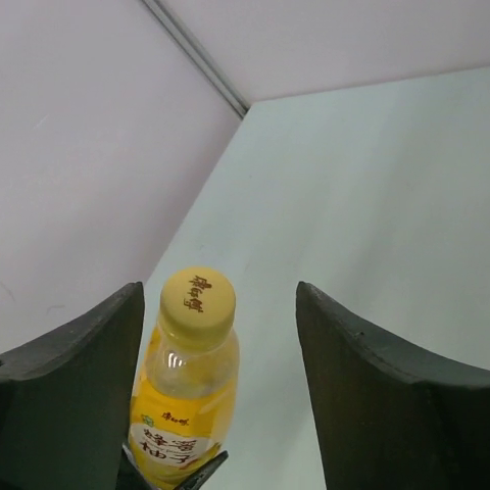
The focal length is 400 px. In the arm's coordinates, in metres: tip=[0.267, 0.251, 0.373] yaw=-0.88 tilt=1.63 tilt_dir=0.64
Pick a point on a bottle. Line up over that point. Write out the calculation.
Bottle: at (184, 390)
Where the gripper would land: (472, 482)
Error right in the picture ≈ -0.048 m
Error up in the picture ≈ -0.012 m, ignoring height (the point only appears above the landing spot because of the viewpoint)
Picture right, in the arm's axes = (cos(yaw), sin(yaw)) = (cos(-0.88), sin(-0.88)) = (0.637, -0.771)
Picture up, in the arm's axes = (-sin(yaw), cos(yaw)) = (0.771, 0.637)
Move = error right * picture right + error up * picture up = -0.048 * (0.637, -0.771) + (-0.012) * (0.771, 0.637) = (-0.040, 0.029) m
New position = tip + move = (0.267, 0.251) + (-0.040, 0.029) = (0.227, 0.280) m
Distance to move = sqrt((-0.040)^2 + 0.029^2) = 0.049 m
Lined up already (within 0.02 m)? 0.049 >= 0.02, so no
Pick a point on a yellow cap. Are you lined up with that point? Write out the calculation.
Yellow cap: at (198, 296)
Where the gripper would land: (472, 482)
Error right in the picture ≈ -0.013 m
Error up in the picture ≈ 0.007 m
Picture right, in the arm's axes = (cos(yaw), sin(yaw)) = (cos(-0.88), sin(-0.88)) = (0.637, -0.771)
Picture up, in the arm's axes = (-sin(yaw), cos(yaw)) = (0.771, 0.637)
Move = error right * picture right + error up * picture up = -0.013 * (0.637, -0.771) + 0.007 * (0.771, 0.637) = (-0.003, 0.014) m
New position = tip + move = (0.267, 0.251) + (-0.003, 0.014) = (0.264, 0.265) m
Distance to move = sqrt((-0.003)^2 + 0.014^2) = 0.014 m
Lined up (within 0.02 m)? 0.014 < 0.02, so yes
